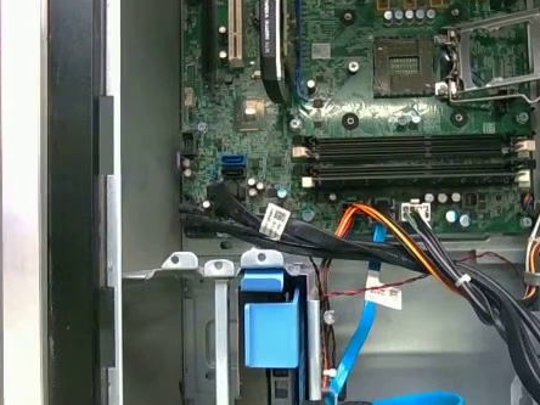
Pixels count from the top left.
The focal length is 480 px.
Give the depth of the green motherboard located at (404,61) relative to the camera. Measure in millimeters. about 339 millimeters
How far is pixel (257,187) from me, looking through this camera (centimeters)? about 33.3 centimeters
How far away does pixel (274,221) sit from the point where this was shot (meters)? about 0.268 meters
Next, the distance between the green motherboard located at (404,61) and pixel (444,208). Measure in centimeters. about 10.7 centimeters
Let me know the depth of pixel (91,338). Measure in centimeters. about 18.5 centimeters
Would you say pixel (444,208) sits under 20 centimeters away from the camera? no
